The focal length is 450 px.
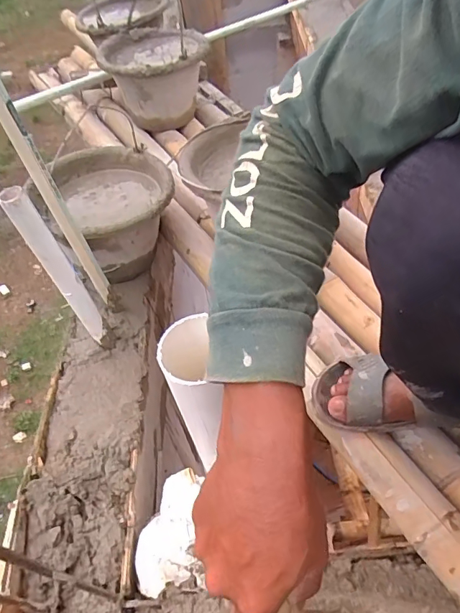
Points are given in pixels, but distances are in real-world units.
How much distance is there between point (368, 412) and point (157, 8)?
124.3cm

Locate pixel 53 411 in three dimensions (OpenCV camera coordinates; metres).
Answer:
(-0.269, 0.160, 0.683)

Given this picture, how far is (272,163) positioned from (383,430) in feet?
1.265

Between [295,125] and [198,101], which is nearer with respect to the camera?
[295,125]

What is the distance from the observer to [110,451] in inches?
24.92

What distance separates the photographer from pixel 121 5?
1197mm

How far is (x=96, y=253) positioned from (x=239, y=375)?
0.550 metres

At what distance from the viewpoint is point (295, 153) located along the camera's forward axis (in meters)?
0.278

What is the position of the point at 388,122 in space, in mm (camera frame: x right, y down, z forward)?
(80, -93, 226)

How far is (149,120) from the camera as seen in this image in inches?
43.39

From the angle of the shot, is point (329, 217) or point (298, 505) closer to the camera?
point (298, 505)

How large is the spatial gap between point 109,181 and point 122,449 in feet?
1.600

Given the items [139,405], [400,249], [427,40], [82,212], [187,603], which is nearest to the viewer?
[427,40]

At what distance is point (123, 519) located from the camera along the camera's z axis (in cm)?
57.7

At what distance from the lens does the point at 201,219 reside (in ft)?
2.838

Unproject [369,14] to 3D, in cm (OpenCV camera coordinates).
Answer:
(7.4, -15.4, 23.6)

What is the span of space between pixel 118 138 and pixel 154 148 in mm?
167

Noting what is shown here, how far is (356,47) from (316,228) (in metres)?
0.102

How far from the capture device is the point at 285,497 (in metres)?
0.244

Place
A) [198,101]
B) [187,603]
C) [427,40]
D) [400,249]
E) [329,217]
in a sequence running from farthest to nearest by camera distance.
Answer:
[198,101] > [187,603] > [329,217] > [400,249] > [427,40]

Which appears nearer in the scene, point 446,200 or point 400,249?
point 446,200

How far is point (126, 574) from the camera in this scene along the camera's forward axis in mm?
543

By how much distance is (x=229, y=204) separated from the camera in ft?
0.979
